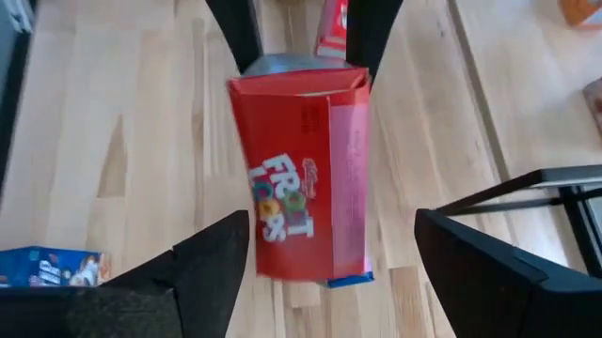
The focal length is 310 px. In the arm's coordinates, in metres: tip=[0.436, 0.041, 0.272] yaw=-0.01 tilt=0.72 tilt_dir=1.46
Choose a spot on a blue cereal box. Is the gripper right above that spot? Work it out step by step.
Blue cereal box: pixel (34, 266)
Where the gripper would land: (336, 220)
Offset right in the image ≈ -0.213 m
Offset up in the image ≈ -0.010 m
Image right, in the arm's axes = (cos(yaw), sin(yaw)) = (cos(-0.01), sin(-0.01)) = (1.000, -0.010)
Image up, in the arm's axes = (-sin(yaw), cos(yaw)) = (0.010, 1.000)
Move = offset right × image right + offset up × image up = -0.213 × (1.000, -0.010) + (-0.010) × (0.010, 1.000) = (-0.213, -0.008) m
Goal = tip + move = (0.436, 0.041) + (-0.213, -0.008) = (0.223, 0.033) m
Length of the move = √((-0.213)² + (-0.008)²) = 0.213 m
Lined up (within 0.02 m)? 0.213 ≥ 0.02, so no
